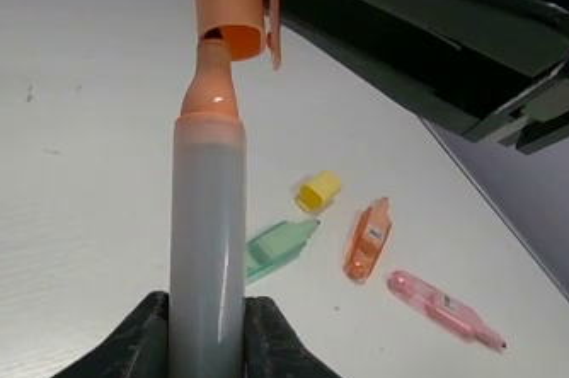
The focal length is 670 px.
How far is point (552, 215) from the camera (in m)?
0.728
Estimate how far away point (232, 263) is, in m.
0.124
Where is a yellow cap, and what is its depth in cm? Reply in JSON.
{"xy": [321, 189], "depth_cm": 54.5}
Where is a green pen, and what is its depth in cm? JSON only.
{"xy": [283, 240], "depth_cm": 48.9}
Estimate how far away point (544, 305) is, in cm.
63.8
